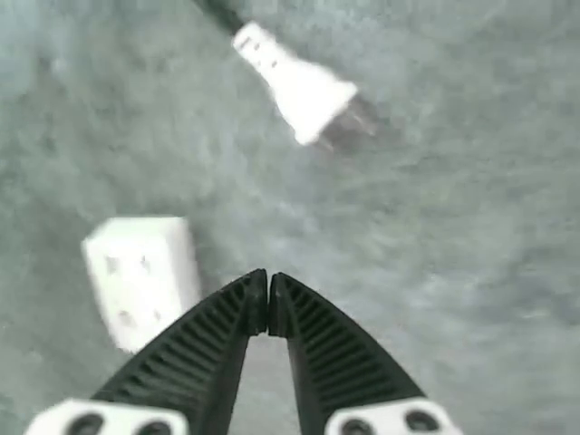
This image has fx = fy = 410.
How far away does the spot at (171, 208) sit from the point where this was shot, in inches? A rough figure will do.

6

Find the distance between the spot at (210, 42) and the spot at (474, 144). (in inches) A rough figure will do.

4

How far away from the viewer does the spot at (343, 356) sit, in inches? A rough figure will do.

4

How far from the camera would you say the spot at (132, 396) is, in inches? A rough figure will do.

3

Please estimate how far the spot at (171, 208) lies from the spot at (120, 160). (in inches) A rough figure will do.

1

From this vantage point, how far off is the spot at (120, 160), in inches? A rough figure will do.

6

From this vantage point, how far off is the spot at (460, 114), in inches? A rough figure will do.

5

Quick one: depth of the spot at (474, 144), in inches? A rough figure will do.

6

